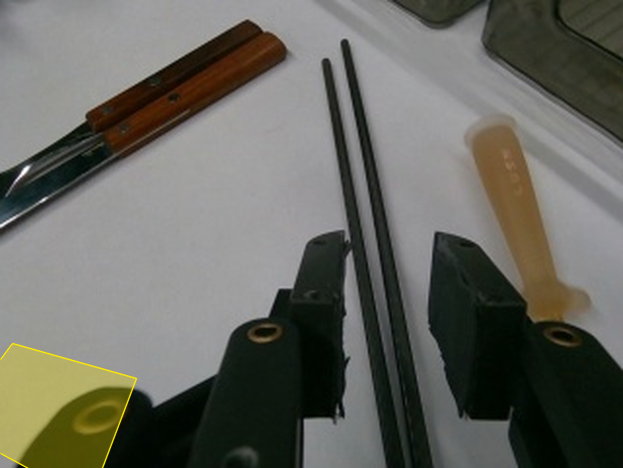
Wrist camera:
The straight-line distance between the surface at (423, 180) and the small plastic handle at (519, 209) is forty millimetres.
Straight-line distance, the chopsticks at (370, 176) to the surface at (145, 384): one hundred fifteen millimetres.
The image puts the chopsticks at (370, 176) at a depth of one hundred seventy-six millimetres.
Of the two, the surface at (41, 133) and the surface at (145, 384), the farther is the surface at (41, 133).
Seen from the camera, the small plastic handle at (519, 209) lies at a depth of one hundred forty-nine millimetres.
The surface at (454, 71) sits one hundred ninety-nine millimetres from the camera.
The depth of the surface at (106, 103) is two hundred twelve millimetres.
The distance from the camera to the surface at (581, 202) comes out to one hundred fifty-six millimetres.
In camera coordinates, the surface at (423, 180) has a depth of one hundred seventy-three millimetres.
